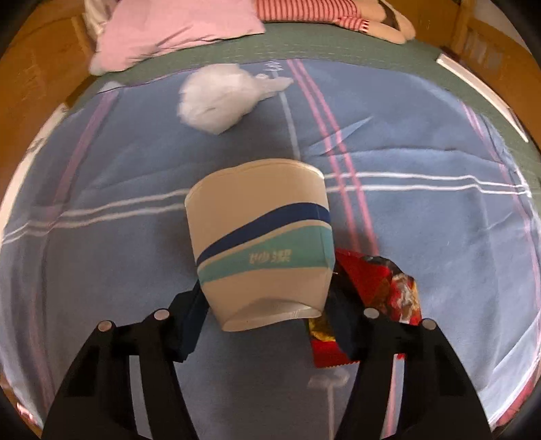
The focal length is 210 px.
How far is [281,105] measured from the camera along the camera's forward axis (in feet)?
0.699

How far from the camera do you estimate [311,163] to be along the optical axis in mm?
173

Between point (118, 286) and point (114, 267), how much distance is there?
1.7 cm

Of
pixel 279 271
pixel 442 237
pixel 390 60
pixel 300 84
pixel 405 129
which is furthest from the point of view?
pixel 390 60

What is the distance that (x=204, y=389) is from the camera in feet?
0.321

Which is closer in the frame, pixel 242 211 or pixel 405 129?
pixel 242 211

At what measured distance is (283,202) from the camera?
0.350 feet

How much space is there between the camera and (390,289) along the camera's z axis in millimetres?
99

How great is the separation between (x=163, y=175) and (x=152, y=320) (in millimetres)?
142

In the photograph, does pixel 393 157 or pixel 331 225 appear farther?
pixel 393 157

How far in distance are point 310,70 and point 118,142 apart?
29.6 centimetres

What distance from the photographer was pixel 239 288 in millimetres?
90

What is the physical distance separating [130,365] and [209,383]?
0.064m

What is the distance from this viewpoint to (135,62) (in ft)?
1.226

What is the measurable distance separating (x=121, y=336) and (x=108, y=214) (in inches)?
5.64

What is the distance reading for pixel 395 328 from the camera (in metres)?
0.067

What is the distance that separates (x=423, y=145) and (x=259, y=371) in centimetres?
27.1

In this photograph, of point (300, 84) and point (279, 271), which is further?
point (300, 84)

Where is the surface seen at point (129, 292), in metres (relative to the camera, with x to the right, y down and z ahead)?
(-0.107, 0.055, 0.127)

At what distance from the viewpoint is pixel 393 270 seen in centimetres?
10.5

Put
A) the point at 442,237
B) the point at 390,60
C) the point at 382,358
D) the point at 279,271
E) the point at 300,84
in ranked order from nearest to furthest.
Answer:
the point at 382,358
the point at 279,271
the point at 442,237
the point at 300,84
the point at 390,60

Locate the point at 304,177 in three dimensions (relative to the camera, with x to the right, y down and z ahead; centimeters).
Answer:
(1.9, -2.4, 11.6)

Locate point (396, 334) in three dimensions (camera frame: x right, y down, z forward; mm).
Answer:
(51, 46, 64)
